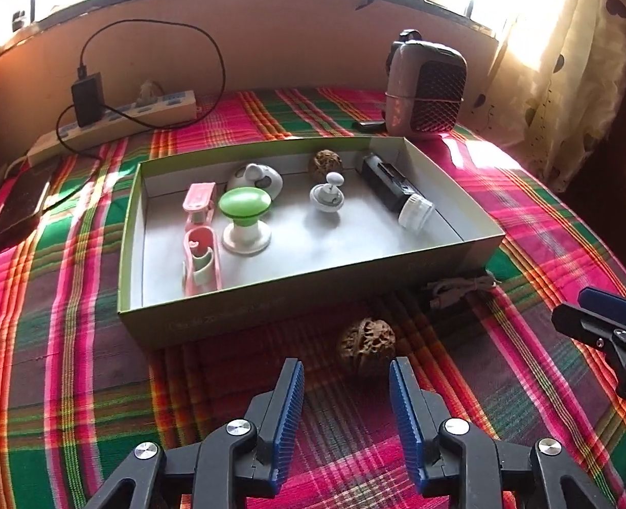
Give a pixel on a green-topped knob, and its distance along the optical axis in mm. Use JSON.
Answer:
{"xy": [244, 205], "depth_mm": 185}

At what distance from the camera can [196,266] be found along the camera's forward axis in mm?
173

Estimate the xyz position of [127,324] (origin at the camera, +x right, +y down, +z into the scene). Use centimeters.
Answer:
(-8.7, 3.0, 12.5)

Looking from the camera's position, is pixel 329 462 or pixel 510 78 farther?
pixel 510 78

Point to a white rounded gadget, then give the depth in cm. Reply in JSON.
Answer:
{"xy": [256, 176], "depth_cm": 22.7}

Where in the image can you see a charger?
(87, 101)

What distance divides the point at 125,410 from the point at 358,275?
0.458ft

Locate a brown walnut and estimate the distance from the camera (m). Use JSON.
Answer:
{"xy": [327, 162], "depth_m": 0.246}

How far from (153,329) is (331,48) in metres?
0.537

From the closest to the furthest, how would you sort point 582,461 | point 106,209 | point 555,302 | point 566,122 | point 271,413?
point 271,413 → point 582,461 → point 555,302 → point 106,209 → point 566,122

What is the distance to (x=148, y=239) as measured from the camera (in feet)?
0.662

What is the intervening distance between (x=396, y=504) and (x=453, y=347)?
9.5 cm

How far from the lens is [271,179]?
0.229m

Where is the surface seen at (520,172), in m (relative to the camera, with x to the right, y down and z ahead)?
(0.297, -0.129, 0.377)

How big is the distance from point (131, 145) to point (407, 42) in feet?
1.120

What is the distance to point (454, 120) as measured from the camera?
0.369 m

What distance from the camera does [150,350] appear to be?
143mm

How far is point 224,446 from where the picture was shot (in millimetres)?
67

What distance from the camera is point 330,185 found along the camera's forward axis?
22.8 cm

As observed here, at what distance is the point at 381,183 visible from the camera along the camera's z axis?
9.82 inches

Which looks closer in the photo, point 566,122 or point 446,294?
point 446,294

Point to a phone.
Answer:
(21, 205)

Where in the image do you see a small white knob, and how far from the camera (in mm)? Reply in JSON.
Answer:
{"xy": [327, 194], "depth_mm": 225}
